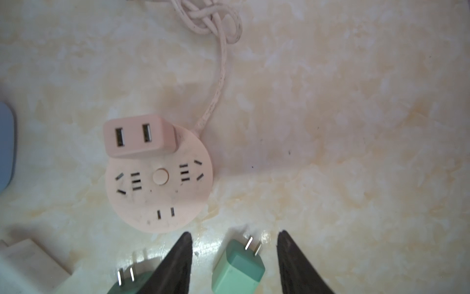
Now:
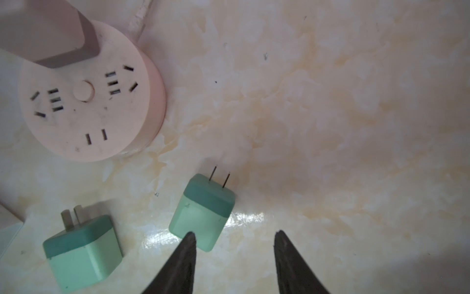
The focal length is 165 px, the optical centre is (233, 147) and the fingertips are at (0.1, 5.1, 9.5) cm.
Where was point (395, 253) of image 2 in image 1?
out of view
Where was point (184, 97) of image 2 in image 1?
[227, 176]
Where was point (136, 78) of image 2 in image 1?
[203, 170]
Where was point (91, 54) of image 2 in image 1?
[171, 150]
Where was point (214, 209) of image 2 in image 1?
[250, 274]
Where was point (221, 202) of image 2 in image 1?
[255, 268]
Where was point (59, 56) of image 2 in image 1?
[146, 151]
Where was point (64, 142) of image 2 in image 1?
[138, 216]
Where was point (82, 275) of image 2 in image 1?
out of view
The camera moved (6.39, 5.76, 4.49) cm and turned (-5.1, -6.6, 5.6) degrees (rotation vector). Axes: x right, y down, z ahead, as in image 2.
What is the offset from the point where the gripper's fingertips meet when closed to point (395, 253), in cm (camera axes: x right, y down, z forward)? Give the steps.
In image 1: out of view, so can't triangulate
Estimated depth: about 15.8 cm
Right of the camera: about 15.7 cm
Down from the camera: about 9.5 cm
From the fingertips = (right, down, depth) - fingertips = (15.7, 9.5, 15.8) - (0.1, 5.1, 9.5) = (15.6, 4.4, 6.3) cm
Would closing now pinch that exact spot? no
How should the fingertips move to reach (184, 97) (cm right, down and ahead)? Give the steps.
In image 1: (227, 176)
Lens distortion: small
Without the rotation = (227, 176) rotated by (5.1, 6.6, -5.6) degrees = (248, 161)
Parallax in x = 248 - 184 = 64 px
Pixels from centre = 248 - 233 = 15 px
Depth = (focal length * move right - pixels from centre * move ahead) / parallax = (165 * 6.39 - 15 * 4.49) / 64 = (1054.35 - 67.35) / 64 = 987 / 64 = 15.4 cm
Right of the camera: about -4.5 cm
Down from the camera: about -4.4 cm
From the fingertips = (right, down, depth) - fingertips = (-4.5, -4.4, 15.4) - (0.1, 5.1, 9.5) = (-4.6, -9.5, 5.9) cm
Would closing now pinch that exact spot? no
